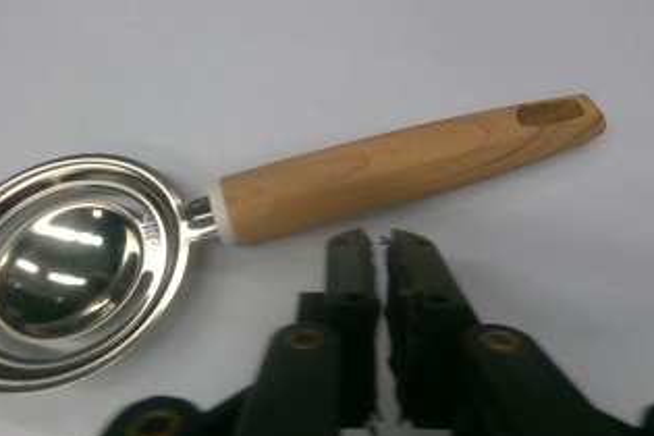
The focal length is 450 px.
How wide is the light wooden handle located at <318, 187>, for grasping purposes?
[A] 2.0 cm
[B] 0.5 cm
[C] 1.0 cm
A
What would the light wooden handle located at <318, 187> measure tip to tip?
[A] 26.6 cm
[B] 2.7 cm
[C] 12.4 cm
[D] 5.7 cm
C
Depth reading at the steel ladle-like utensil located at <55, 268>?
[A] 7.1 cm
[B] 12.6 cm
B
